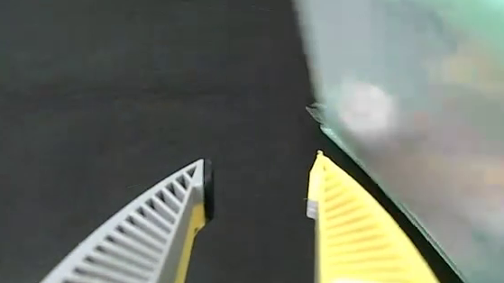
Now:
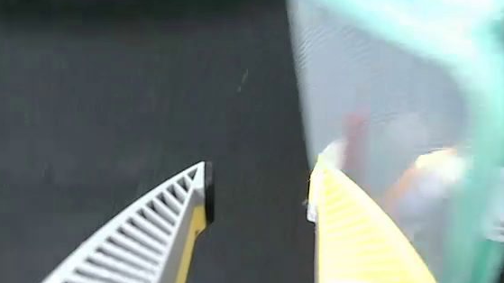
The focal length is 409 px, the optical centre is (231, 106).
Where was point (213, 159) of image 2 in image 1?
[206, 58]
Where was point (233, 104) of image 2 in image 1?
out of view
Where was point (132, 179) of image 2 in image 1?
[108, 83]
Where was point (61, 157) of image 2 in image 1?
[17, 51]
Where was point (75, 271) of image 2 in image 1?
on the gripper
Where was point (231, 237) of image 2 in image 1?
[228, 157]
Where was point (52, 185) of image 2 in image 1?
[11, 87]
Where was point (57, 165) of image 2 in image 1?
[13, 61]
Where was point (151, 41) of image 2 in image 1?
out of view
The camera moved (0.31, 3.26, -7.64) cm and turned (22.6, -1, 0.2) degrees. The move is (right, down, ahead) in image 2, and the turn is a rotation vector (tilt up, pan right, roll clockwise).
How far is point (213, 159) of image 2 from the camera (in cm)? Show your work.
Match in image 1: (206, 58)
Lens distortion: small
Corrected for the turn = (206, 58) rotated by (-22.6, 1, -0.2) degrees = (213, 223)
Parallax in y = 223 - 159 = 64 px
Pixels from centre = 223 - 106 = 117 px
Depth = (focal length * move down - pixels from centre * move ahead) / parallax = (409 * 3.26 - 117 * (-7.64)) / 64 = (1333.34 - (-893.88)) / 64 = 2227.22 / 64 = 34.8 cm
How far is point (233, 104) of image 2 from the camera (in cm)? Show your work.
Match in image 1: out of view, so can't triangulate
Depth ≈ 39.3 cm
